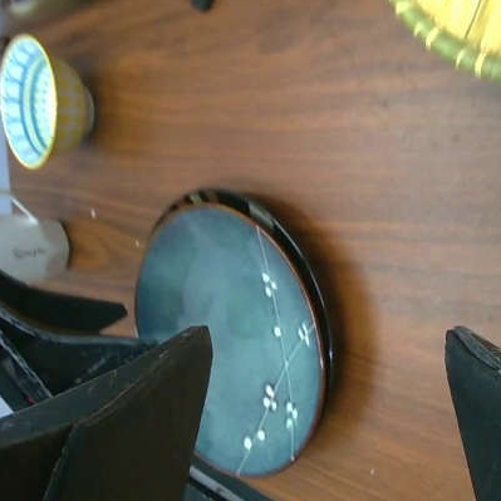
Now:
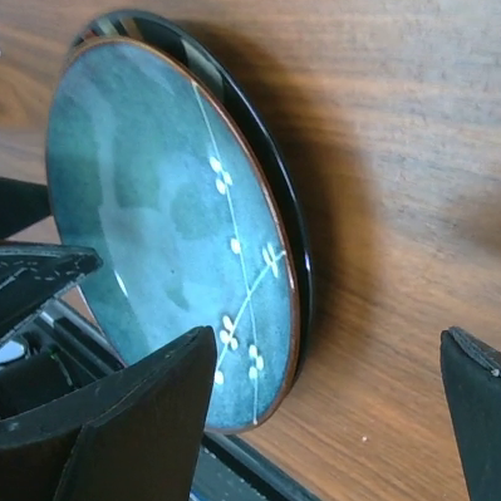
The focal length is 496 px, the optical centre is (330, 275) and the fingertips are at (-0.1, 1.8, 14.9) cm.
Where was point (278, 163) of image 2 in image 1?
[309, 273]
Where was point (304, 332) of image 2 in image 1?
[327, 387]
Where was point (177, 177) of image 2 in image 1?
[236, 289]
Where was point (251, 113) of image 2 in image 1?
[292, 243]
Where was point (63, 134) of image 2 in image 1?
[153, 266]
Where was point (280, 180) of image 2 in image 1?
[311, 283]
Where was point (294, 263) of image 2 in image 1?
[321, 334]
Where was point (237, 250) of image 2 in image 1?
[279, 334]
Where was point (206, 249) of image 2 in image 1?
[255, 337]
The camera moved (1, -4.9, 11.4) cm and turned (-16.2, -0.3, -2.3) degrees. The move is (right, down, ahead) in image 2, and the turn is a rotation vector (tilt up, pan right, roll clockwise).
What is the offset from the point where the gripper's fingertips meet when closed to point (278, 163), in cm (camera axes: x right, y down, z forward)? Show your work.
Match in image 1: (309, 273)
Lens distortion: small
With the camera's turn undone = (309, 273) rotated by (16.2, 0.3, 2.3) degrees = (314, 128)
Disparity in x = 314 - 278 = 36 px
Pixels from centre = 314 - 330 = -16 px
Depth = (focal length × move right - pixels from centre × move ahead) / disparity = (496 × 1 - (-16) × 11.4) / 36 = (496 - (-182.4)) / 36 = 678.4 / 36 = 18.8 cm
Right of the camera = (x - centre x) × depth / focal length = (278 - 330) × 18.8 / 496 = -2.0 cm
Down from the camera = (y - centre y) × depth / focal length = (163 - 275) × 18.8 / 496 = -4.2 cm
From the fingertips = (right, down, depth) - fingertips = (-2.0, -4.2, 18.8) - (-0.1, 1.8, 14.9) = (-1.9, -6.0, 3.9) cm
Is that point where the fingertips would close? no
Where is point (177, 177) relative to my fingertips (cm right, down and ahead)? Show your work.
Match in image 1: (236, 289)
Lens distortion: small
With the camera's turn undone = (236, 289) rotated by (16.2, 0.3, 2.3) degrees = (238, 142)
Disparity in x = 238 - 177 = 61 px
Pixels from centre = 238 - 330 = -92 px
Depth = (focal length × move right - pixels from centre × move ahead) / disparity = (496 × 1 - (-92) × 11.4) / 61 = (496 - (-1048.8)) / 61 = 1544.8 / 61 = 25.3 cm
Right of the camera = (x - centre x) × depth / focal length = (177 - 330) × 25.3 / 496 = -7.8 cm
Down from the camera = (y - centre y) × depth / focal length = (177 - 275) × 25.3 / 496 = -5.0 cm
From the fingertips = (right, down, depth) - fingertips = (-7.8, -5.0, 25.3) - (-0.1, 1.8, 14.9) = (-7.7, -6.8, 10.4) cm
Is that point where the fingertips would close? no
